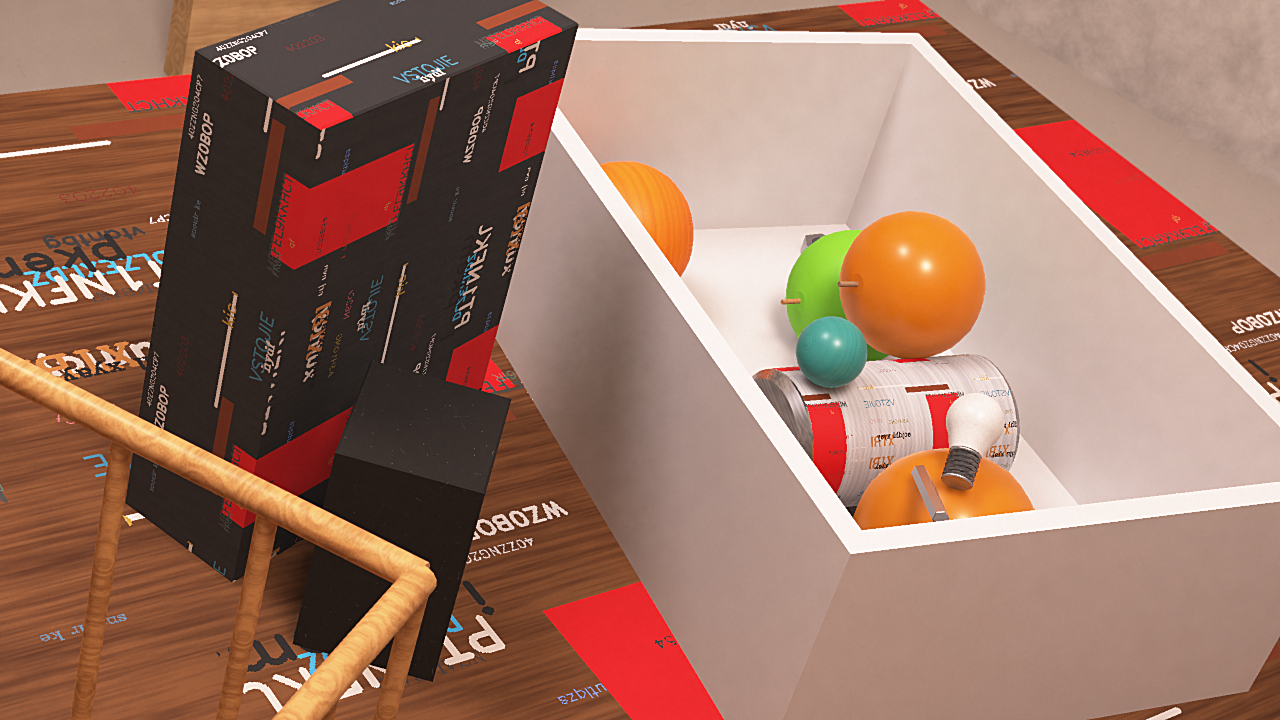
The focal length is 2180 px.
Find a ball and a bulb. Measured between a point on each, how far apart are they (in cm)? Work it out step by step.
Ball: at (831, 352), depth ≈ 95.1 cm
Bulb: at (970, 437), depth ≈ 90.3 cm
Offset in the image plane ≈ 6.4 cm
Depth offset = 95.1 − 90.3 = 4.8 cm
Straight-line distance = √(offset in the image plane² + depth offset²) = √(6.4² + 4.8²) = 8.0 cm
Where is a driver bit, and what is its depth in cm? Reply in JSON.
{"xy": [929, 494], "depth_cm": 88.1}
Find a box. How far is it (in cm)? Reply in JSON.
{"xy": [406, 499], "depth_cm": 81.0}
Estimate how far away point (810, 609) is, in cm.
82.2
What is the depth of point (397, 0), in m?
0.84
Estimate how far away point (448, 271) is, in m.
0.89
